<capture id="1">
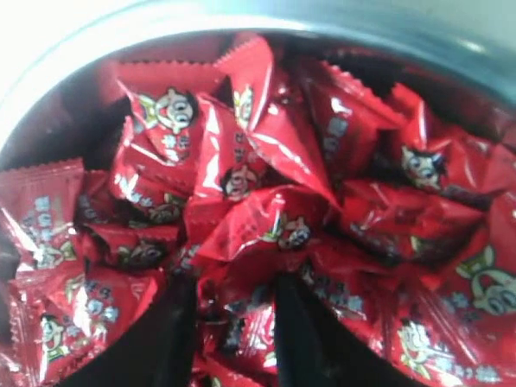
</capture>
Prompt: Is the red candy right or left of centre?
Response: Left

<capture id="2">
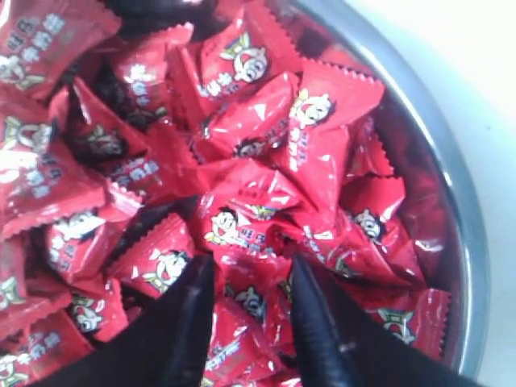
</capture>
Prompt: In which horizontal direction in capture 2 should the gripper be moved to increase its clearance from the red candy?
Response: Right

